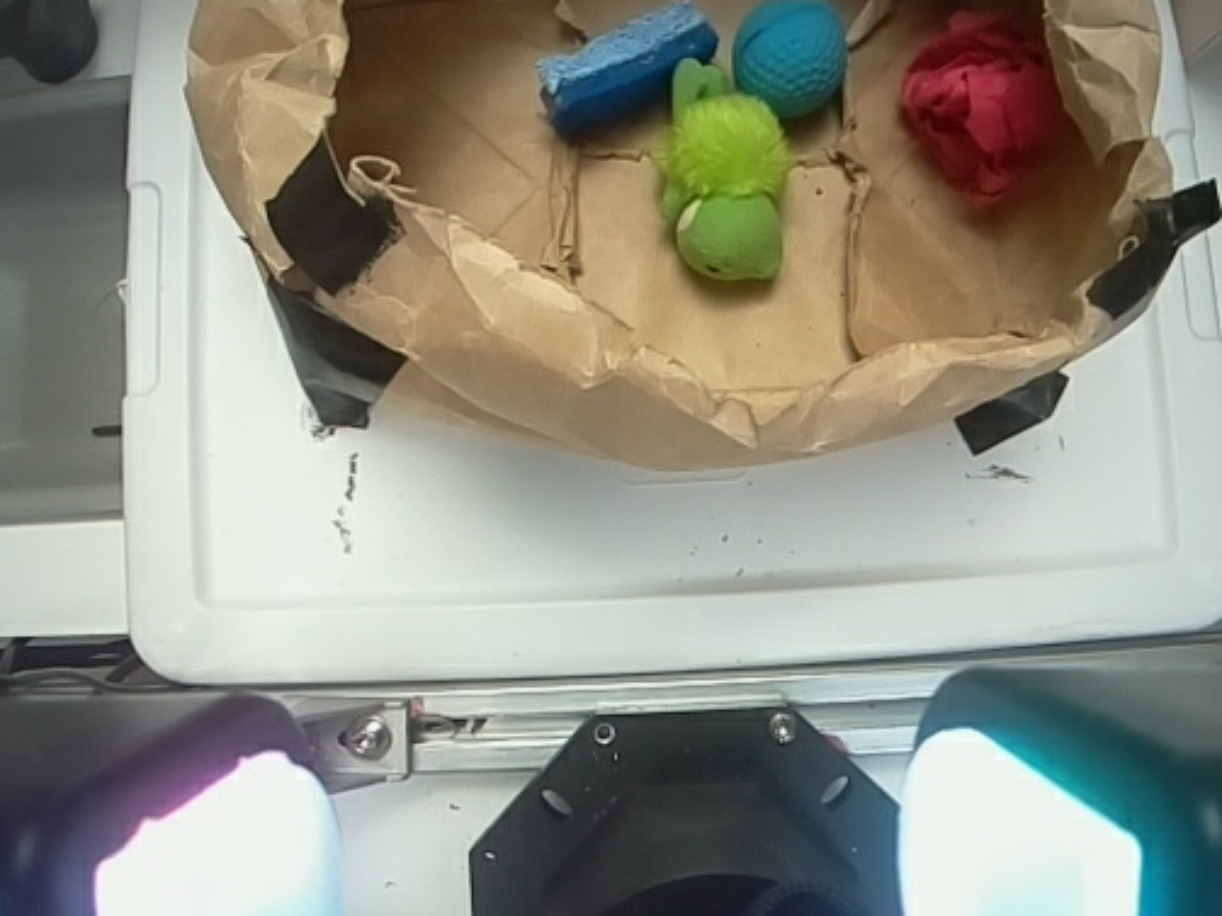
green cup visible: no
the blue sponge est. width: 0.028 meters
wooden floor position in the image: wooden floor not found
crumpled red cloth position in the image: (975, 100)
brown paper bag position in the image: (555, 351)
the teal ball distance from viewpoint: 0.263 meters
